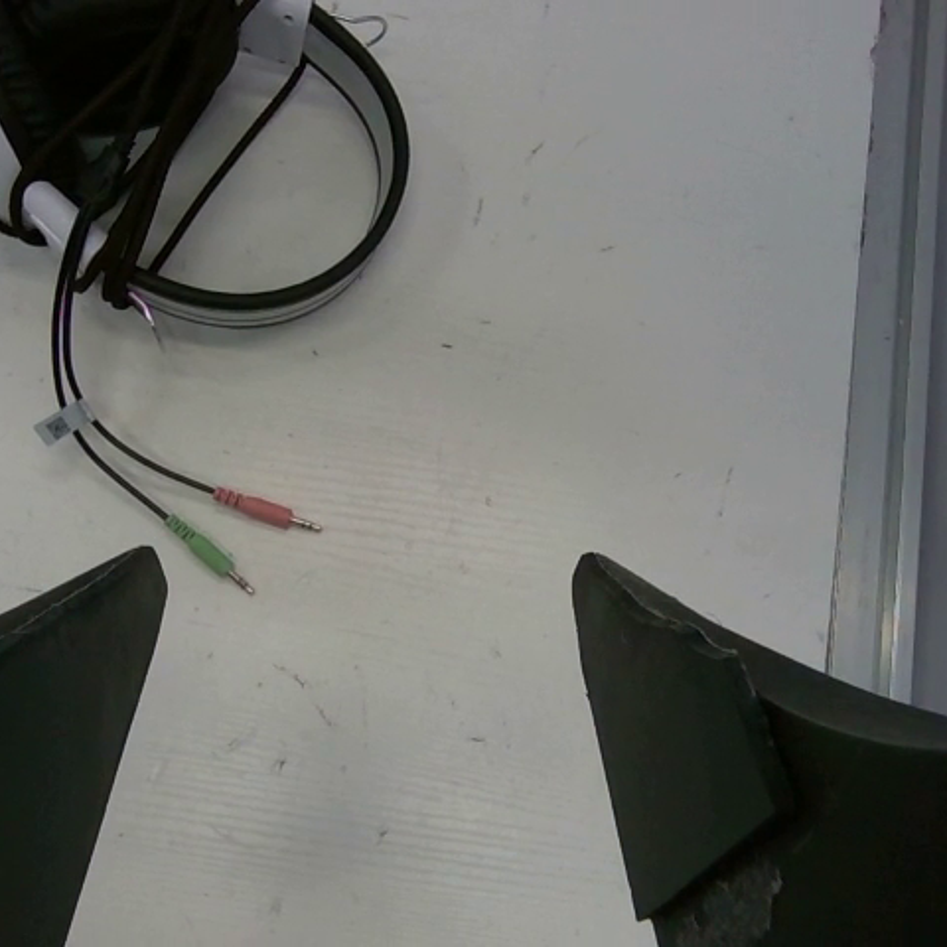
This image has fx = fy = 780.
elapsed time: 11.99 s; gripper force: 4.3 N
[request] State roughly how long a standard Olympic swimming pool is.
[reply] An Olympic swimming pool is 50 metres long.
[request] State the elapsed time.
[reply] 11.99 s
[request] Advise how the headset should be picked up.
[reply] Grip the headband gently, without pulling the cables
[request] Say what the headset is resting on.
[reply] A scuffed white surface
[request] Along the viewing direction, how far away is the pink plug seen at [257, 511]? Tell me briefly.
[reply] Close to 13.2 inches.
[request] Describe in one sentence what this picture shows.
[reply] A black and white headset with a bundled cable and two audio plugs lies on a scuffed white surface, with two dark gripper fingers reaching in from the bottom.
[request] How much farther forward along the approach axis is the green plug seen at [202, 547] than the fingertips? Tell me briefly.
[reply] Still 4.2 inches.
